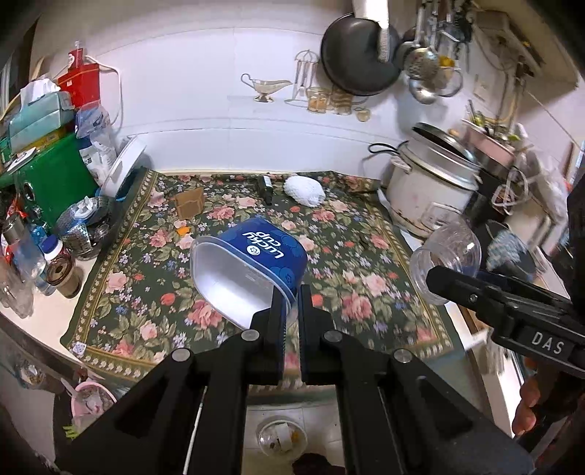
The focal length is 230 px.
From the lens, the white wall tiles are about 51.1 cm away.
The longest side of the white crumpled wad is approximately 11.5 cm.
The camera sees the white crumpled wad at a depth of 57.0 cm.
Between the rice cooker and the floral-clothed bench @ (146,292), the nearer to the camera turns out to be the floral-clothed bench.
